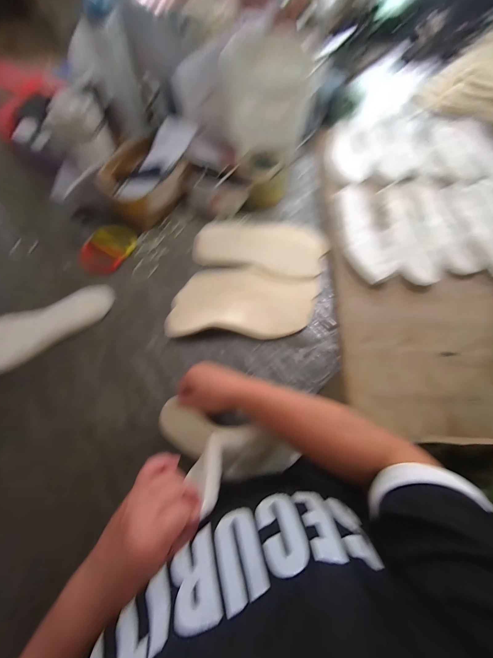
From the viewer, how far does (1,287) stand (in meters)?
0.50

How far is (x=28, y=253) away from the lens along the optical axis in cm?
53.8

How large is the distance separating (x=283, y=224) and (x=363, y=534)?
56.8 centimetres

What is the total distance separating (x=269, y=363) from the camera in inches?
18.02

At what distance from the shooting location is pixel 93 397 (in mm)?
430

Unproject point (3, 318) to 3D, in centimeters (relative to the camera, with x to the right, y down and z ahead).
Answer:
(-45.2, -1.9, 45.5)

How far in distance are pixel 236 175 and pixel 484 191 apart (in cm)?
59.7

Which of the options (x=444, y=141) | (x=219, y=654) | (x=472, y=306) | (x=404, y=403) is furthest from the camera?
(x=444, y=141)

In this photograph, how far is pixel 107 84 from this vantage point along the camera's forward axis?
57.3 cm

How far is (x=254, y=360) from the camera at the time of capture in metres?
0.46

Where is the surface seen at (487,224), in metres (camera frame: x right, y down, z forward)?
(0.538, -0.233, 0.549)

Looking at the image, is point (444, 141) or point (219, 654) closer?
point (219, 654)

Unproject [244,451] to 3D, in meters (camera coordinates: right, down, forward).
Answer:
(-0.003, 0.172, 0.347)

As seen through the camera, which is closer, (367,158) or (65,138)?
(65,138)

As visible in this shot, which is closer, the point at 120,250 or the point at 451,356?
the point at 451,356

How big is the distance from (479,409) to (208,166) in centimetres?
72.0

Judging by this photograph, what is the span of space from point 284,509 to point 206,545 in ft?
0.26

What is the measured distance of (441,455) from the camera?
0.55 metres

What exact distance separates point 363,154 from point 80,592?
3.073 feet

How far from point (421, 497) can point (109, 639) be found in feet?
0.93

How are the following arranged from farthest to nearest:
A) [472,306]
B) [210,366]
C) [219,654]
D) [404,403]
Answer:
[472,306]
[404,403]
[210,366]
[219,654]

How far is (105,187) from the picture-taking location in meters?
0.53

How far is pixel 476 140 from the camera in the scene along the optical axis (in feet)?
2.26
